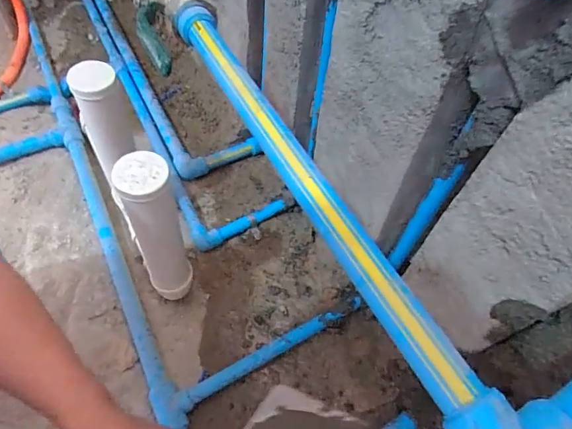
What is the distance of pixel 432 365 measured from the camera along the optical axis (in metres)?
0.208

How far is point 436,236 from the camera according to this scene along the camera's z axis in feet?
1.314

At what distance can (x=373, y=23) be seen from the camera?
360 mm

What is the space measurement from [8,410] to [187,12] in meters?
0.545

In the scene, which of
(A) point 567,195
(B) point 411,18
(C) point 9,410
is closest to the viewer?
(A) point 567,195

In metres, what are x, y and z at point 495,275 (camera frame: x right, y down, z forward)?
(0.186, 0.054, 0.351)

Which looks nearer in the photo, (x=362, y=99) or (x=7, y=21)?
(x=362, y=99)

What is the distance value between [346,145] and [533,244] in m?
0.239

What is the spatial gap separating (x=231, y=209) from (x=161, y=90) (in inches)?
12.60

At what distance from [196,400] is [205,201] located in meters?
0.336

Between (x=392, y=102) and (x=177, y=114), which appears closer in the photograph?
(x=392, y=102)

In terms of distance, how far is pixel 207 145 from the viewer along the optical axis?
0.771 m

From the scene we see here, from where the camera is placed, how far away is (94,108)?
448mm

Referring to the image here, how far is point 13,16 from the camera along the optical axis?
841 millimetres

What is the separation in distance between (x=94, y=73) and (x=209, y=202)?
1.062ft

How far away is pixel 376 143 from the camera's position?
0.427m

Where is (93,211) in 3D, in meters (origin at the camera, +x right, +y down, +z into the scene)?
(-0.322, -0.005, 0.662)

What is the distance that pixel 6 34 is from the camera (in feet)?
2.758

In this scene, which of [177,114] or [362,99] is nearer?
[362,99]

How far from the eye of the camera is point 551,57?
0.236 metres

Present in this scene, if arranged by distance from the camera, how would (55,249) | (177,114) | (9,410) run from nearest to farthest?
(9,410) → (55,249) → (177,114)

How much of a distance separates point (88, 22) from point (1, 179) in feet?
1.408

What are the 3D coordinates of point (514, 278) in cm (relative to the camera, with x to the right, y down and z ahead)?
(19.2, 5.4, 33.4)
